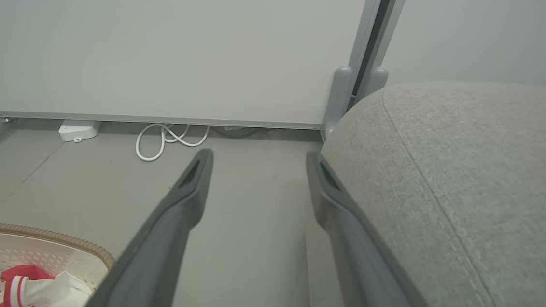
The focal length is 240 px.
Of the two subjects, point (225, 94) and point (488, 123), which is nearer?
point (488, 123)

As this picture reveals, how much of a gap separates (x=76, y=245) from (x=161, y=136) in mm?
425

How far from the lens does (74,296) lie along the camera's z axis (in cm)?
34.1

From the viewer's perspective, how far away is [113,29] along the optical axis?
0.458 metres

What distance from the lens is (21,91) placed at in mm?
550

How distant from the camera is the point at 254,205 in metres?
0.531

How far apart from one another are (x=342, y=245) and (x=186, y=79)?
559 millimetres

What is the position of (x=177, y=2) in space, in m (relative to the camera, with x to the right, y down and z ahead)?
(-0.183, -0.292, 0.429)

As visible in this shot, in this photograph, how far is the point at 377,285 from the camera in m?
0.057

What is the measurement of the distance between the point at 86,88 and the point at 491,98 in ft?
2.466

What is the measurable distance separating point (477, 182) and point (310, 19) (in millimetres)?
425

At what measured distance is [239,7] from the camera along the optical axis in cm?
43.9

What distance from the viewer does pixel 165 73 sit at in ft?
1.734

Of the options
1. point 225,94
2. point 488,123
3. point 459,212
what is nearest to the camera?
point 459,212

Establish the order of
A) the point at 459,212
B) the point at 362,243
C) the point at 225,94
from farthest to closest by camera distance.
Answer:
the point at 225,94 > the point at 459,212 > the point at 362,243

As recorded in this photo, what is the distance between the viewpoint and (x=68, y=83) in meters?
0.539

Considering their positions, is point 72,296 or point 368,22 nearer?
point 72,296

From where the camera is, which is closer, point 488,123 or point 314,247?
point 488,123

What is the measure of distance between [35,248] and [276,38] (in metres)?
0.536

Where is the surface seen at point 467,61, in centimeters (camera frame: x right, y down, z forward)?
(42.7, -20.3, 51.3)

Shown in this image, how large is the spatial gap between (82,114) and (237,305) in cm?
62.0

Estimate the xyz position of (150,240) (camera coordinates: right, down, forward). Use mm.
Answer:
(-33, 24, 63)

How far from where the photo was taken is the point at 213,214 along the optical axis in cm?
50.7
